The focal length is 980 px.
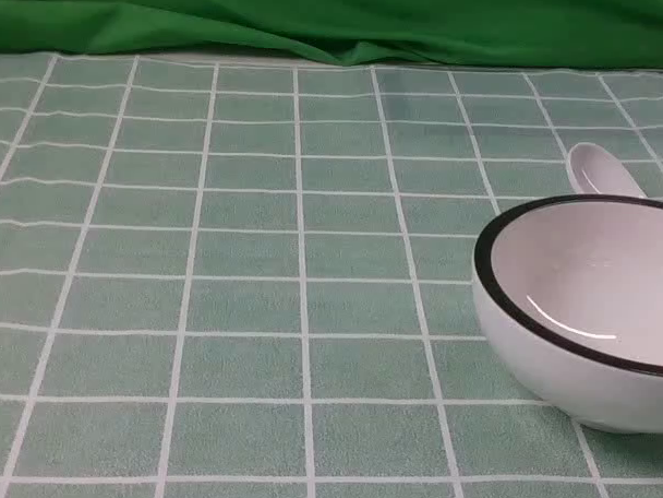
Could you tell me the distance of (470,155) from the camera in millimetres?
528

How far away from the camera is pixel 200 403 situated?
1.139ft

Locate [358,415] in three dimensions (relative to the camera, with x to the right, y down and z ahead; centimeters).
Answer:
(0.9, 5.9, 34.6)

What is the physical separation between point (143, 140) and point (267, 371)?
7.97 inches

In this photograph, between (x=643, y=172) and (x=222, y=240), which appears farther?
(x=643, y=172)

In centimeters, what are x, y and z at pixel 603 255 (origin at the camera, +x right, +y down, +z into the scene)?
(10.5, 0.2, 37.8)

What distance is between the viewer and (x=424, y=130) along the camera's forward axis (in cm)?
55.2

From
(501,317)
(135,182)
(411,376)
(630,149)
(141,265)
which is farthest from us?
(630,149)

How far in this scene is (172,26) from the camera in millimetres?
617

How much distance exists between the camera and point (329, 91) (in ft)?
1.934

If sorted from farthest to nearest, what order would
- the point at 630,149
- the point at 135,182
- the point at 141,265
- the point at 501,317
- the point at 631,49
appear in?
the point at 631,49 > the point at 630,149 > the point at 135,182 > the point at 141,265 > the point at 501,317

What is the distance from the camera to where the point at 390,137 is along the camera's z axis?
542 mm

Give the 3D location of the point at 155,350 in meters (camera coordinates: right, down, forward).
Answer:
(-0.066, 0.038, 0.371)

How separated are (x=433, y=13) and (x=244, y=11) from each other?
120 mm

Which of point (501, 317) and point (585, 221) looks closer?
point (501, 317)

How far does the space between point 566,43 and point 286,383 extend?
373 mm

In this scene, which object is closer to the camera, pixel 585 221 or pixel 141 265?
pixel 585 221

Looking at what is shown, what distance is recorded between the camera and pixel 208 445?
1.079 feet

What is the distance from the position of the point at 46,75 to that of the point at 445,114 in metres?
0.231

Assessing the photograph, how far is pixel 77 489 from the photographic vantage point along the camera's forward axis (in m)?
0.308

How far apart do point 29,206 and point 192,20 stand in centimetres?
21.3

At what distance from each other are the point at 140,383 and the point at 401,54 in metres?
0.348

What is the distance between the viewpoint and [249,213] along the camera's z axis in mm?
464
